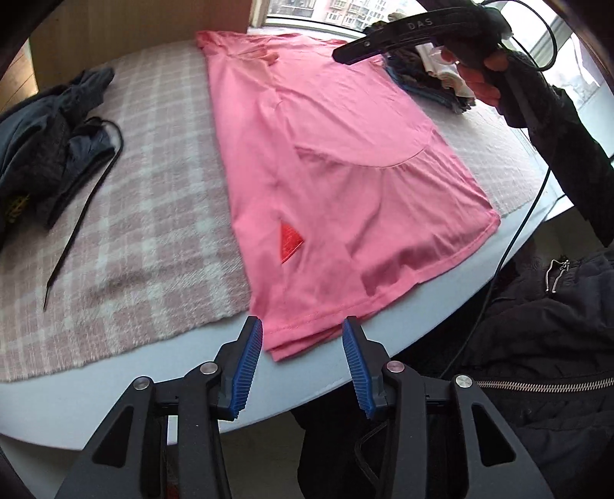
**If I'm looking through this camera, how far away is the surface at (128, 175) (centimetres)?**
16 centimetres

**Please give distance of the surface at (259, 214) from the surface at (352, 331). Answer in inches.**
5 inches

